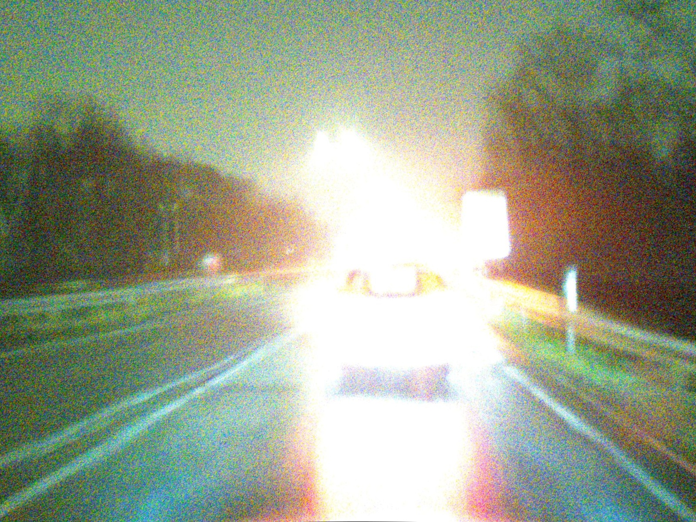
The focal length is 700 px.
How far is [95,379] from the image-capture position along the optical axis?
9.08 meters

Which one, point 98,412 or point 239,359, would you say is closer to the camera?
point 98,412

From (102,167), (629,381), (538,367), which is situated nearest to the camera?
(629,381)

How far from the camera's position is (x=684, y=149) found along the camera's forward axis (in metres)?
16.0

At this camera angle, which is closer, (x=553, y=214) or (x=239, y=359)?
(x=239, y=359)

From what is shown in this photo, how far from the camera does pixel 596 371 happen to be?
30.6 ft

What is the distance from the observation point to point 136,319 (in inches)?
714

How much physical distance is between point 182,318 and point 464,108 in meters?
25.7

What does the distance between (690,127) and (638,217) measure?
23276mm

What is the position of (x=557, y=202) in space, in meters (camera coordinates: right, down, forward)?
(11.72, -3.12, 39.06)

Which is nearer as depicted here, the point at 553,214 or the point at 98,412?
the point at 98,412

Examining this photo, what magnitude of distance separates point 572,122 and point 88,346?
32633 mm

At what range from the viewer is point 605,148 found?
21142 mm

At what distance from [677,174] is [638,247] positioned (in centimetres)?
187

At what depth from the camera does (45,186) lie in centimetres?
4342

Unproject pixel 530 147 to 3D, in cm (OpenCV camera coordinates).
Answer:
(1016, -603, 3908)

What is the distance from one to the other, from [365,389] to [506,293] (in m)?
32.8

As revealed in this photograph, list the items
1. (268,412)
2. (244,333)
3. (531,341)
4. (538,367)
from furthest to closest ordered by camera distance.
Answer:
(244,333) → (531,341) → (538,367) → (268,412)

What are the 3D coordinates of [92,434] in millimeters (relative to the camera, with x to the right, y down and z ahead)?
(-2319, 1499, 6403)

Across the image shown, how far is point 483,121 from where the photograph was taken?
129 ft

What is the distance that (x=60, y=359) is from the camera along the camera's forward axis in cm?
1116

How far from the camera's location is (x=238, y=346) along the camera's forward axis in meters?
12.2

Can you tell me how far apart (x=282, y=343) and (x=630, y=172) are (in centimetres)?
1059
